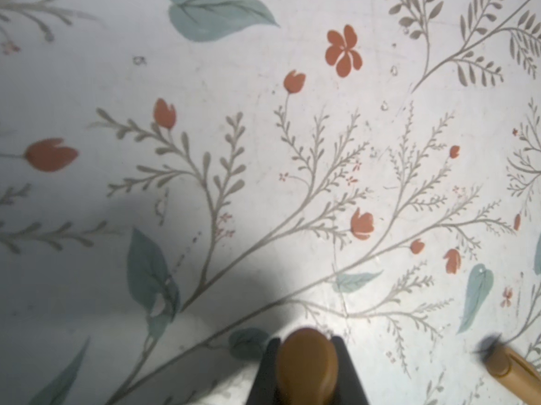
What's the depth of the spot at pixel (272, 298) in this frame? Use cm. 10.5
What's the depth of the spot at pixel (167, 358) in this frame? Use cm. 9.5
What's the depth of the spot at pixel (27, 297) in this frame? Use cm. 8.2
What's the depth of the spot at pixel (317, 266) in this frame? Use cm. 11.0
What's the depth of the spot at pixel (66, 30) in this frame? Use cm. 7.8
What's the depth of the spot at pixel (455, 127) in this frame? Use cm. 12.9
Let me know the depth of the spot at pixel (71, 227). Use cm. 8.3
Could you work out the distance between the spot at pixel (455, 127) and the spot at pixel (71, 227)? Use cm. 14.4
